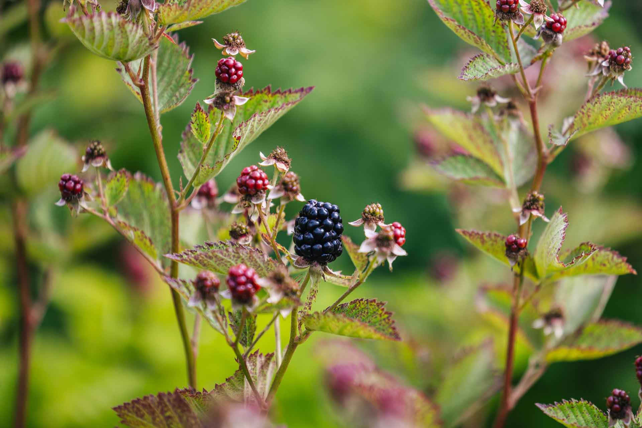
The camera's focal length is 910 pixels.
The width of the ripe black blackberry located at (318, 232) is 20 mm.
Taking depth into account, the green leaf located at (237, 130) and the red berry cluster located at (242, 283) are 68 mm apart.
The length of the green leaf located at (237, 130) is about 67 mm.
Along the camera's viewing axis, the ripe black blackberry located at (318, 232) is 363 mm out.
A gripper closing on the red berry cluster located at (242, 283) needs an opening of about 14 mm.
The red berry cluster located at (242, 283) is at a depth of 334 mm.
